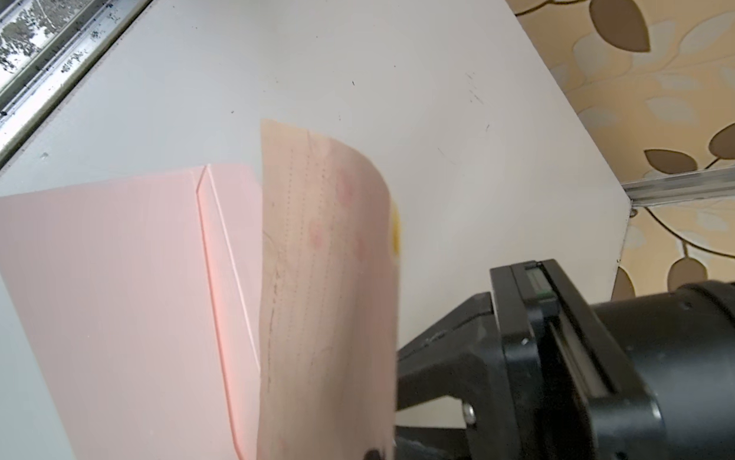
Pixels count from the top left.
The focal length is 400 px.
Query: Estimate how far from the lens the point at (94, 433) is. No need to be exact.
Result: Roughly 253 millimeters from the viewpoint.
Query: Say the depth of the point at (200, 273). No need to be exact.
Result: The depth is 295 millimeters.
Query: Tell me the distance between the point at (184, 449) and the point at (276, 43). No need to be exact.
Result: 304 millimeters or so.
